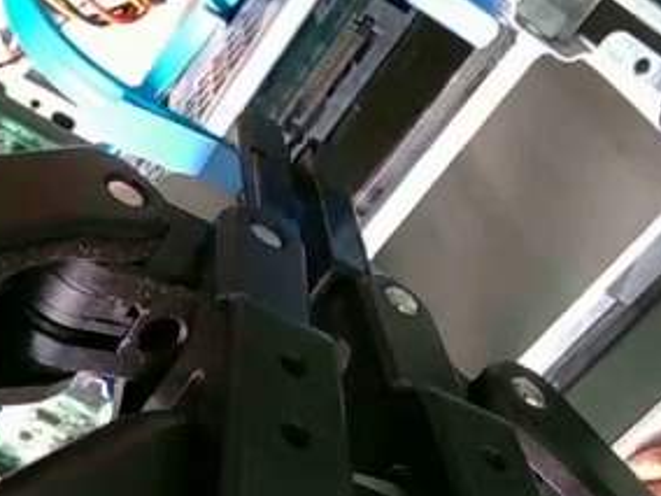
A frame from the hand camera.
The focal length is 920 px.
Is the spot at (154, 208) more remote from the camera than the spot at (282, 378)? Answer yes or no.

Yes

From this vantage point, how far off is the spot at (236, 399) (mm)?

Around 83 millimeters

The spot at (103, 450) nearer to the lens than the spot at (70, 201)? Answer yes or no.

Yes

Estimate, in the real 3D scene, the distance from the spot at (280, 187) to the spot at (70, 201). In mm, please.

Around 46 millimeters

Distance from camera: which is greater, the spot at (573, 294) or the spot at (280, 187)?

The spot at (573, 294)

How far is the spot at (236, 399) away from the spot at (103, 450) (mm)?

Around 13 millimeters

